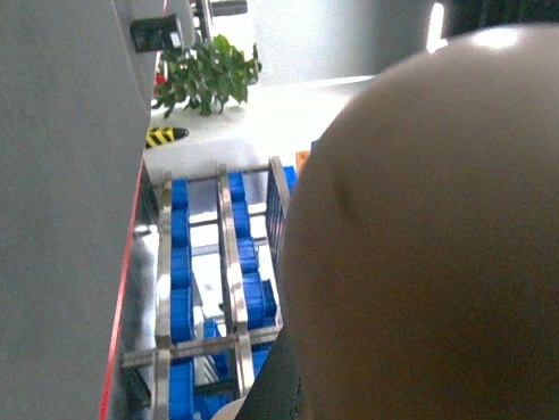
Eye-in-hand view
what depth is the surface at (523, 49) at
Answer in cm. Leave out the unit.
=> 6.3
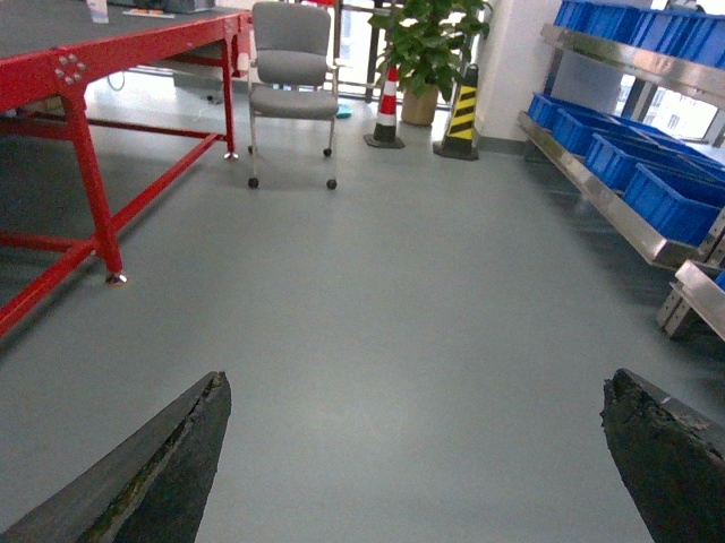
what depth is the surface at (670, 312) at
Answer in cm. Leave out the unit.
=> 179.4
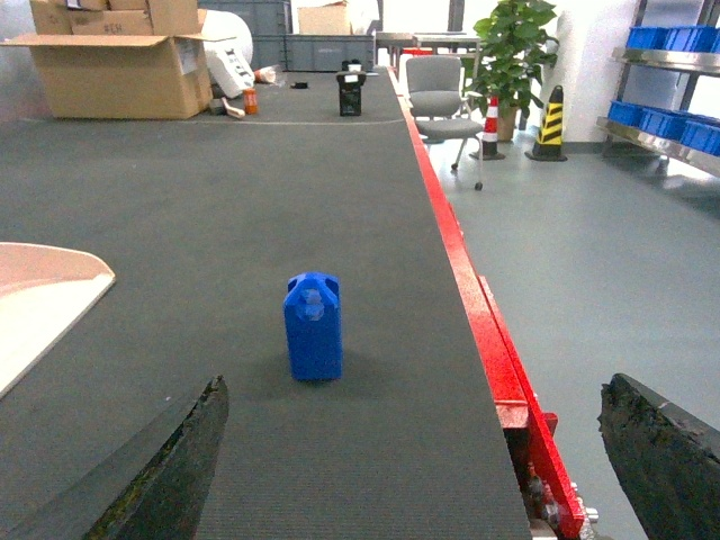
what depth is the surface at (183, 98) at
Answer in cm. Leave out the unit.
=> 147.6
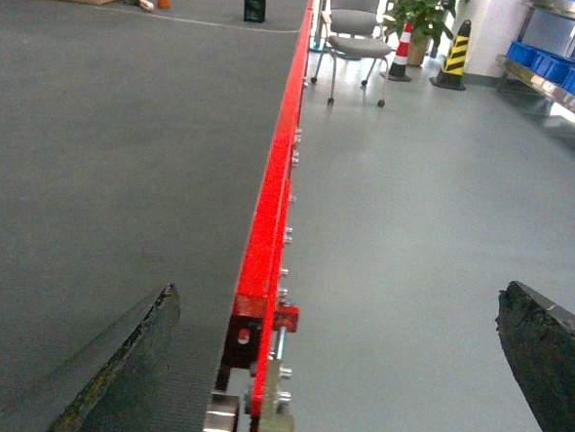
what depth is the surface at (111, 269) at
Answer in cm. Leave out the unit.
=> 37.8
